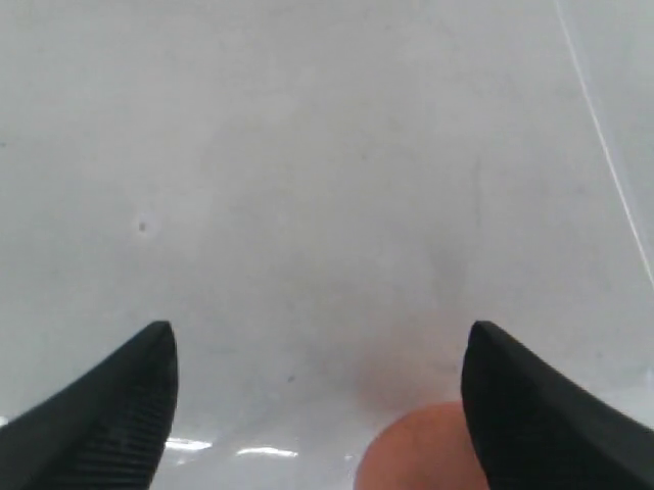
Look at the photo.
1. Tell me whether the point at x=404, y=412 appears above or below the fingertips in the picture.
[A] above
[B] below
B
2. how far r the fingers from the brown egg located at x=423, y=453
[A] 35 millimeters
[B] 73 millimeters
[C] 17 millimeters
A
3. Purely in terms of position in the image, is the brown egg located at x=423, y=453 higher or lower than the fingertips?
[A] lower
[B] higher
A
